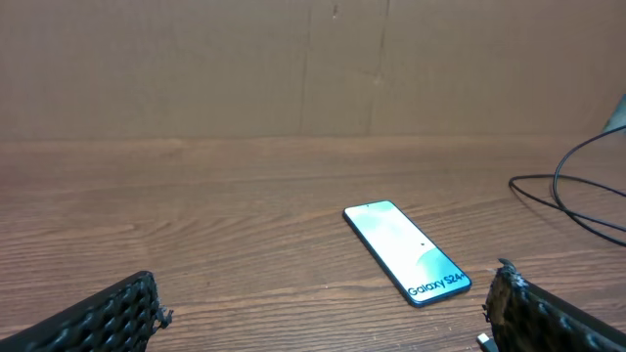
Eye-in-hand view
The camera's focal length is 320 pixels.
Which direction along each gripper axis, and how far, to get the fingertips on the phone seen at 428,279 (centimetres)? right 11.7, down 16.3, forward 17.3
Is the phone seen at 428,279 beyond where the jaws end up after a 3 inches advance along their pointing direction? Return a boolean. true
